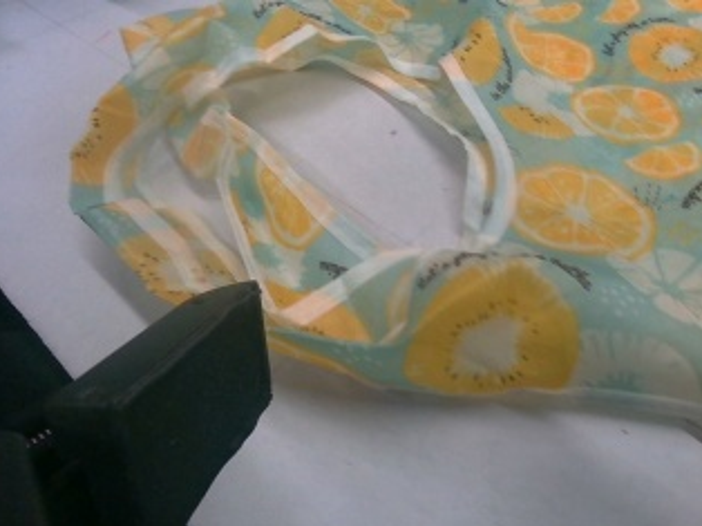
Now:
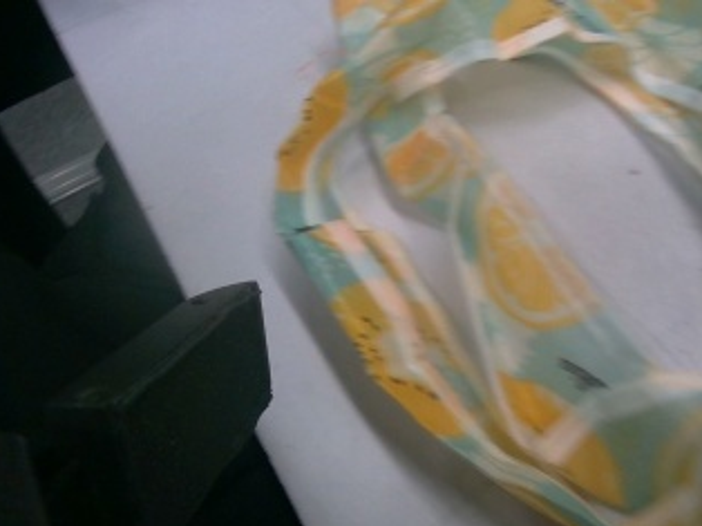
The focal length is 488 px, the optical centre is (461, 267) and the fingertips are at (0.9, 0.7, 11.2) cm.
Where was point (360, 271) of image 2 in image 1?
[144, 225]
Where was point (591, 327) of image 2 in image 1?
[332, 230]
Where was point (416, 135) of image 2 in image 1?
[197, 127]
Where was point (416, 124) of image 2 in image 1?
[198, 119]
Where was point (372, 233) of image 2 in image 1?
[170, 210]
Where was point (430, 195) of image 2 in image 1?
[215, 171]
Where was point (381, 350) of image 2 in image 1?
[158, 273]
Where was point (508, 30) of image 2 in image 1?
[271, 40]
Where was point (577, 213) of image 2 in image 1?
[348, 169]
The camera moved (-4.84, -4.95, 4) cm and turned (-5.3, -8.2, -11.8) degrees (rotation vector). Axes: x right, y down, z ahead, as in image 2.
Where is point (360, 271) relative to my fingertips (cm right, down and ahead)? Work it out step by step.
In image 1: (144, 225)
Lens distortion: small
With the camera's turn undone = (144, 225) rotated by (5.3, 8.2, 11.8) degrees = (249, 130)
Shift in y = 130 - 271 = -141 px
Pixels from centre = 130 - 267 = -137 px
Depth = (focal length * move down - pixels from centre * move ahead) / shift = (488 * (-4.95) - (-137) * 4) / (-141) = (-2415.6 - (-548)) / (-141) = -1867.6 / (-141) = 13.2 cm
Right of the camera = (x - centre x) * depth / focal length = (360 - 461) * 13.2 / 488 = -2.7 cm
Down from the camera = (y - centre y) * depth / focal length = (271 - 267) * 13.2 / 488 = 0.1 cm
From the fingertips = (right, down, depth) - fingertips = (-2.7, 0.1, 13.2) - (0.9, 0.7, 11.2) = (-3.6, -0.6, 2.0) cm
Would closing now pinch that exact spot? no
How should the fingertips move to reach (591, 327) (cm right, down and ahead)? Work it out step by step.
In image 1: (332, 230)
Lens distortion: small
With the camera's turn undone = (332, 230) rotated by (5.3, 8.2, 11.8) degrees = (417, 168)
Shift in x = 417 - 591 = -174 px
Pixels from centre = 417 - 461 = -44 px
Depth = (focal length * move right - pixels from centre * move ahead) / shift = (488 * (-4.84) - (-44) * 4) / (-174) = (-2361.92 - (-176)) / (-174) = -2185.92 / (-174) = 12.6 cm
Right of the camera = (x - centre x) * depth / focal length = (591 - 461) * 12.6 / 488 = 3.4 cm
Down from the camera = (y - centre y) * depth / focal length = (327 - 267) * 12.6 / 488 = 1.5 cm
From the fingertips = (right, down, depth) - fingertips = (3.4, 1.5, 12.6) - (0.9, 0.7, 11.2) = (2.5, 0.8, 1.4) cm
Would closing now pinch that exact spot? maybe
